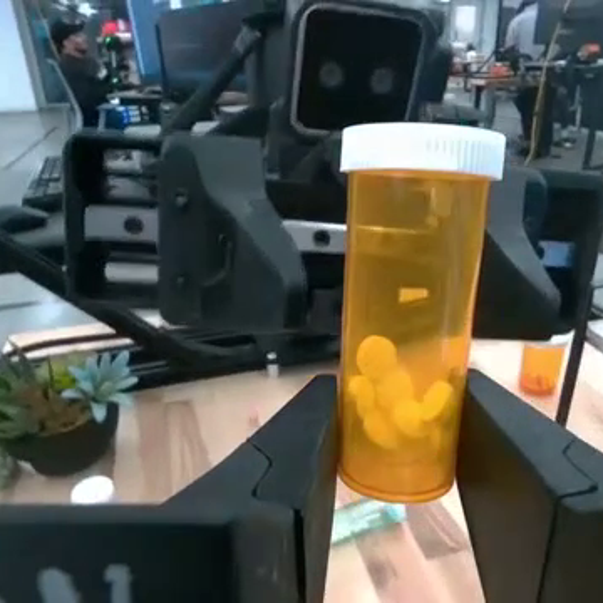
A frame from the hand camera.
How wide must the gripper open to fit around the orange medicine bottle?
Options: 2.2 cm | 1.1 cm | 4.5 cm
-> 2.2 cm
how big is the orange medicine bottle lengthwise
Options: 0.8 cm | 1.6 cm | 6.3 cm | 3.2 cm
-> 6.3 cm
